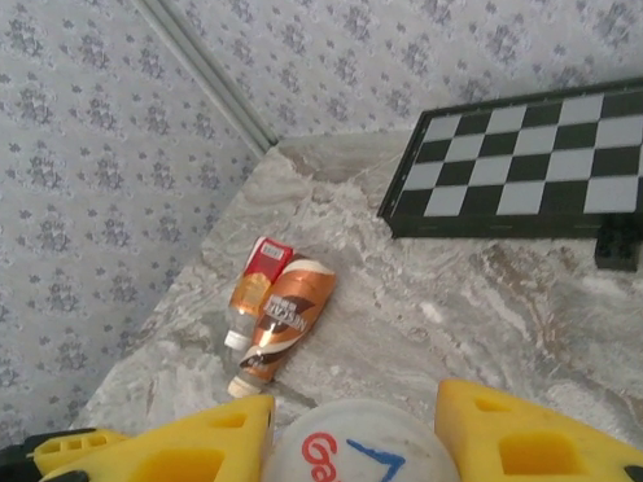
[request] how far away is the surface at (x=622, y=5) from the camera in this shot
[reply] Roughly 45.5 centimetres from the viewpoint.
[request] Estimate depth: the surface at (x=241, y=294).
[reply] Approximately 58.8 centimetres.
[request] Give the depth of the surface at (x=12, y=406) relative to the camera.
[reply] 68.9 centimetres.
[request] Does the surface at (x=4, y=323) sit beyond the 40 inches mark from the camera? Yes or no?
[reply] no
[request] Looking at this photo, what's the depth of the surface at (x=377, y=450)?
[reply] Depth: 7.6 centimetres.
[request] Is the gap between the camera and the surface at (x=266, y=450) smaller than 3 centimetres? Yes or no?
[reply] no
